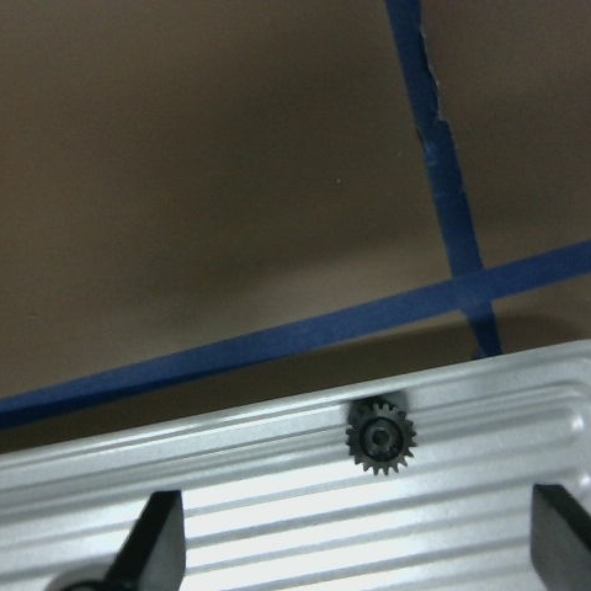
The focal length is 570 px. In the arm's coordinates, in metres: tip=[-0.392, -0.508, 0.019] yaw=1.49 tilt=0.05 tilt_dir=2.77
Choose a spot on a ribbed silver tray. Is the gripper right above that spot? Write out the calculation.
Ribbed silver tray: at (285, 505)
Spot straight below the gripper: (347, 469)
Gap right in the image: about -0.020 m
Gap up in the image: about -0.012 m
Image right, in the arm's axes = (cos(yaw), sin(yaw)) = (cos(1.49), sin(1.49)) = (0.081, 0.997)
Image up, in the arm's axes = (-sin(yaw), cos(yaw)) = (-0.997, 0.081)
Move = gap right * image right + gap up * image up = -0.020 * (0.081, 0.997) + (-0.012) * (-0.997, 0.081) = (0.010, -0.021) m
New position = tip + move = (-0.392, -0.508) + (0.010, -0.021) = (-0.382, -0.529) m
Distance to move = sqrt(0.010^2 + (-0.021)^2) = 0.023 m
Lined up (within 0.02 m)? 0.023 >= 0.02, so no
